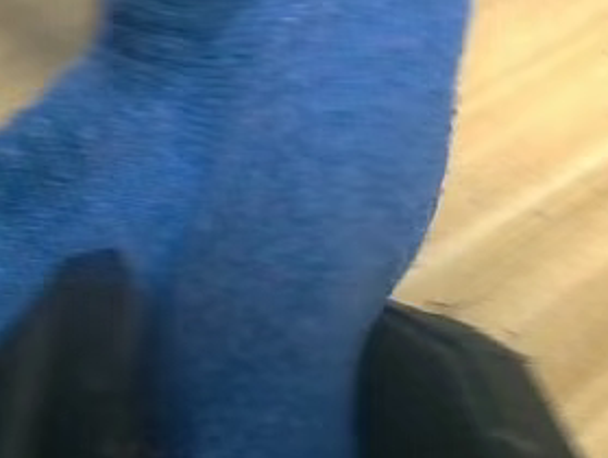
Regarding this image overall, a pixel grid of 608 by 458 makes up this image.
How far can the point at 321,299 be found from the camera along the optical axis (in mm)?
83

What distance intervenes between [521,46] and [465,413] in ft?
0.40

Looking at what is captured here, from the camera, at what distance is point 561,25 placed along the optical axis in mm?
186

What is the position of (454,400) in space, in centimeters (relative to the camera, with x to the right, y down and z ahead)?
(1.2, 1.5, 7.5)

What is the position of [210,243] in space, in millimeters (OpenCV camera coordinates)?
(-10, 2, 91)

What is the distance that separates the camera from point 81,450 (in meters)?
0.06

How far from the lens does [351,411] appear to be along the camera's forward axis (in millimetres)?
81

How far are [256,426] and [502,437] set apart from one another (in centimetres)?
2.2

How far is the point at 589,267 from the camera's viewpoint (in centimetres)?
15.4

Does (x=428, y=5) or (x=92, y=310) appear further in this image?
(x=428, y=5)

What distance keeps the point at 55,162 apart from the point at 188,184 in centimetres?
2.5

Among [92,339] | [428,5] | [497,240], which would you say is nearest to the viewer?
[92,339]

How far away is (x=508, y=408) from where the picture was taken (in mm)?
74

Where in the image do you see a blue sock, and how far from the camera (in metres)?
(280, 175), 0.089 metres

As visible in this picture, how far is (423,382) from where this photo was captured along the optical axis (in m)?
0.08

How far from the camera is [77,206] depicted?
0.11 meters

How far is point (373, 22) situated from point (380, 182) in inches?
0.85

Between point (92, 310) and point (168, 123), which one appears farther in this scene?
point (168, 123)
